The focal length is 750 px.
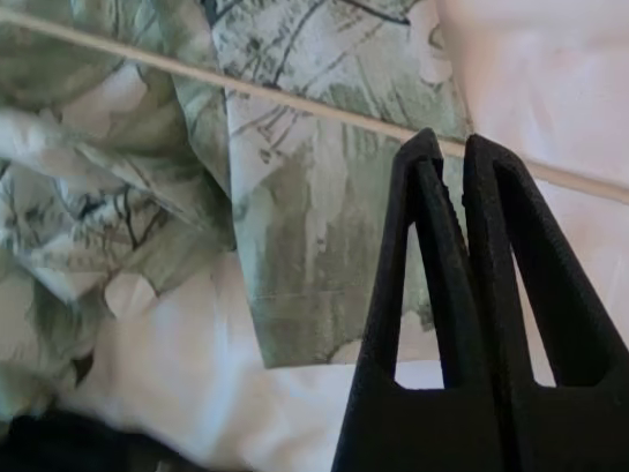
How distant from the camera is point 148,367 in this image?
374 mm

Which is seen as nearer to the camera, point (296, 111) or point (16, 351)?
point (296, 111)

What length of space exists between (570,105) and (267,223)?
109mm

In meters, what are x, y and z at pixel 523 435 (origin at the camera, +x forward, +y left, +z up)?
(0.079, -0.022, -0.021)

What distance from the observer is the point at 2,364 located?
1.174 ft

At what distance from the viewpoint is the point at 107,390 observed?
402 millimetres

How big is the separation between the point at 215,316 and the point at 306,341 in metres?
0.089

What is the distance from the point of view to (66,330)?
369 millimetres

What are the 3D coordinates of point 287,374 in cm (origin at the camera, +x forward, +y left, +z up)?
(32.6, 1.0, -5.9)

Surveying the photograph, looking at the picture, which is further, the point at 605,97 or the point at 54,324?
the point at 54,324

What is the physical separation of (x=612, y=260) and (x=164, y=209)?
0.168 metres

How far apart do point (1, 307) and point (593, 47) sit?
0.263 meters

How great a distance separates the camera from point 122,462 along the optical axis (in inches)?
18.23

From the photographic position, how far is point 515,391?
0.083 m

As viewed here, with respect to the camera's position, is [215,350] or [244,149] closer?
[244,149]

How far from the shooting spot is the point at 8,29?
30.0cm

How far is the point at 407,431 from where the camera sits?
0.081m
